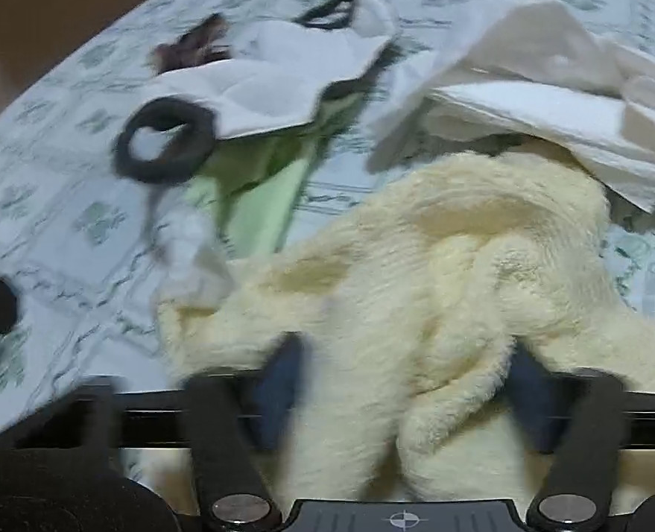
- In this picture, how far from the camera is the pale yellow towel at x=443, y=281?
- About 15.0 cm.
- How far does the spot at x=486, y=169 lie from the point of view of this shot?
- About 16.5 cm.
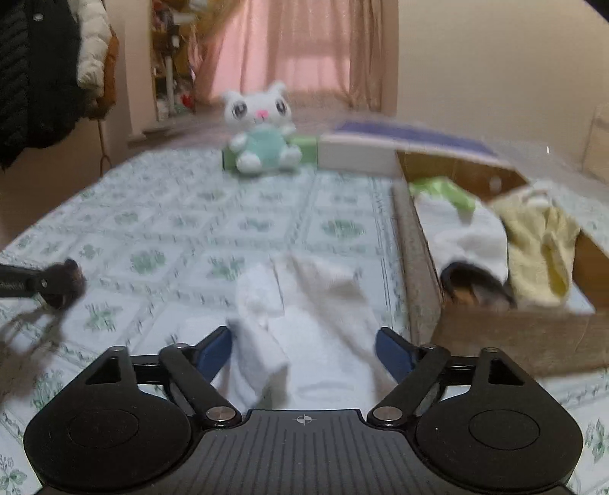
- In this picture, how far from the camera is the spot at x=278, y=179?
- About 45.2 cm.
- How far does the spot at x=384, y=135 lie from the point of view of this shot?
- About 49.8 cm.
